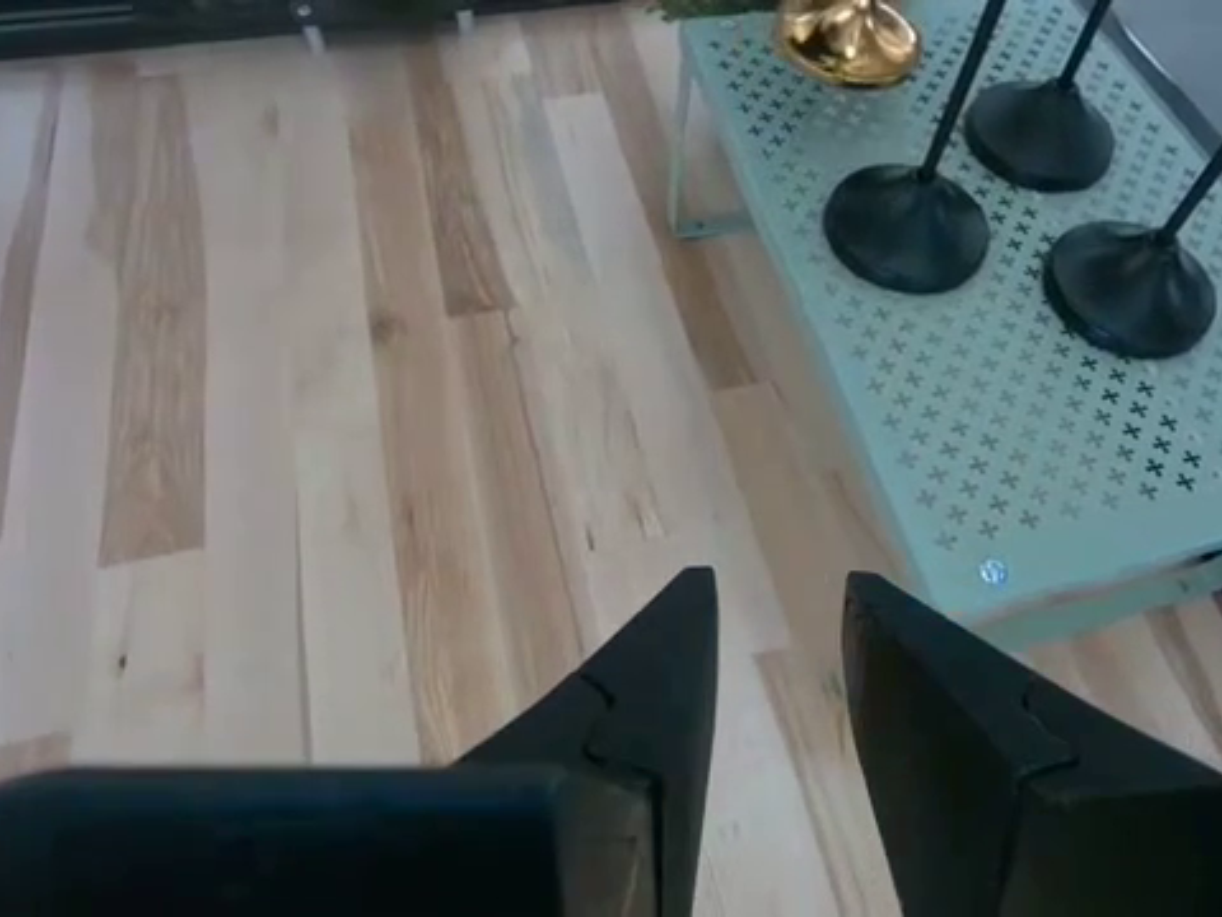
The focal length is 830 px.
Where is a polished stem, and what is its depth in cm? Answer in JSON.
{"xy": [1192, 202], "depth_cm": 29.5}
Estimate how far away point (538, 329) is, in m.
0.476
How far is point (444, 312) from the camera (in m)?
0.478
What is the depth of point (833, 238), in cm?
33.6
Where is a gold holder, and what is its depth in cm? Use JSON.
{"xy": [846, 39], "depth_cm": 37.4}
